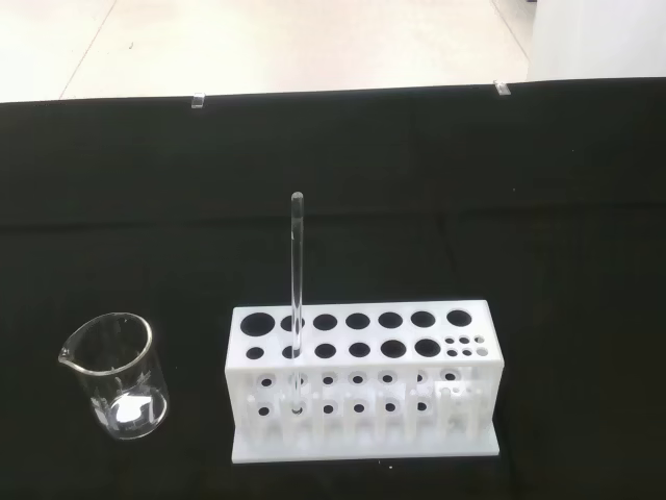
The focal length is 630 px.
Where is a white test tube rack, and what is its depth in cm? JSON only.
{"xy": [359, 391], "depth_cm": 53.9}
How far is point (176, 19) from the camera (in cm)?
313.1
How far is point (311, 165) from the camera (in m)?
0.901
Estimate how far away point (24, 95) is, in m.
2.572
